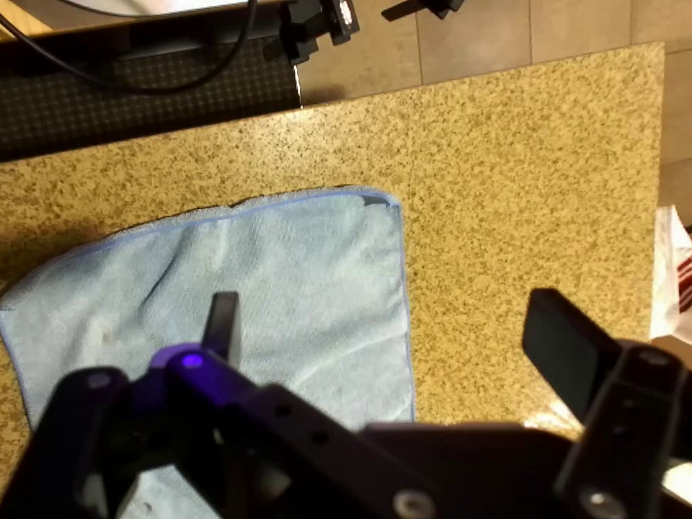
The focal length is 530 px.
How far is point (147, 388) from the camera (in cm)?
11.3
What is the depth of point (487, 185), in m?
0.570
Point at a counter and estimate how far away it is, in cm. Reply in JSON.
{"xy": [528, 181], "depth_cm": 58.4}
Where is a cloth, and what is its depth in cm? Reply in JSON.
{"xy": [298, 274], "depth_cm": 53.2}
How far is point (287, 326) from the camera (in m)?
0.543
